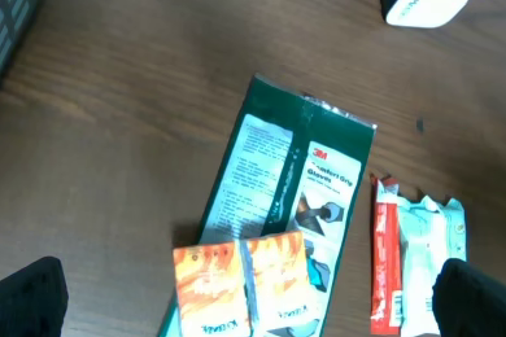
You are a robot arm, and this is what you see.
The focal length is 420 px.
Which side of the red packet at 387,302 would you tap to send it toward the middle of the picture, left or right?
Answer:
right
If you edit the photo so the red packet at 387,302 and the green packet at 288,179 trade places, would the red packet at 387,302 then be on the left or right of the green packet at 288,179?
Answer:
left
